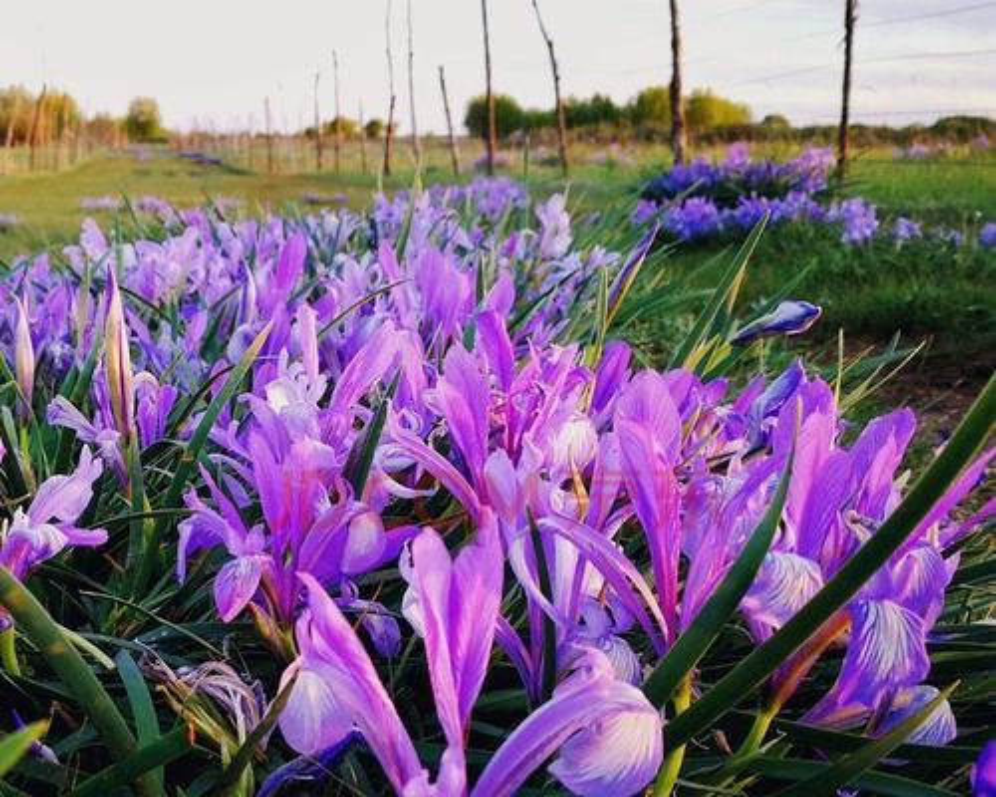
[request] Report the point-to-point distance between the green leaf at [196, 453] and the flower bud at [118, 361]. Answer in m. A rough figure will do. Format: JSON
[reply] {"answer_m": 0.04}
[request] From the image, estimate how long the flower bud at [118, 361] really is. Answer in m. A rough figure will do. Format: JSON
[reply] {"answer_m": 0.06}
